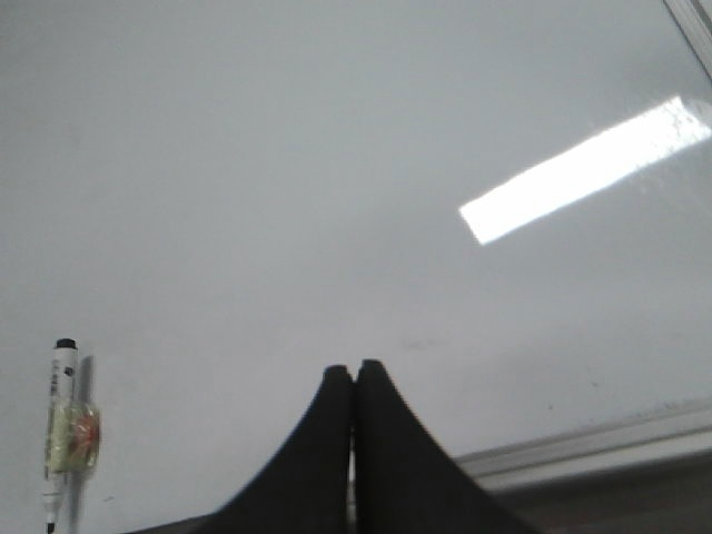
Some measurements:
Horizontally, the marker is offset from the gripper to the left.
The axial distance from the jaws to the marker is 9.6 in.
